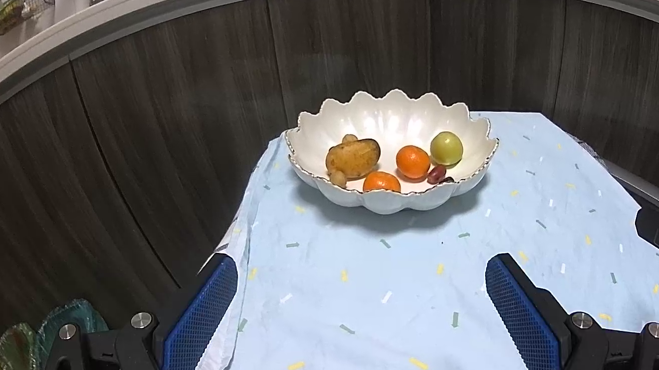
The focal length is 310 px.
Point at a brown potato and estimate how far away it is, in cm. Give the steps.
Position in the image: (355, 159)
Edge pixels: (326, 165), (379, 154)
Span in pixels = √((379 − 326)² + (165 − 154)²) = 54 px
Physical span ≈ 7.3 cm
Depth = focal length × physical span ÷ span in pixels = 310 × 7.3 ÷ 54 = 41.9 cm
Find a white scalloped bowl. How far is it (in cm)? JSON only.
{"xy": [396, 120], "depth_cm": 51.6}
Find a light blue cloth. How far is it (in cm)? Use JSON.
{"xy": [338, 367], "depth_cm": 21.0}
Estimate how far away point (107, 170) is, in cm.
44.7
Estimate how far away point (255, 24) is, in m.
0.517
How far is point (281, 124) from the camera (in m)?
0.646
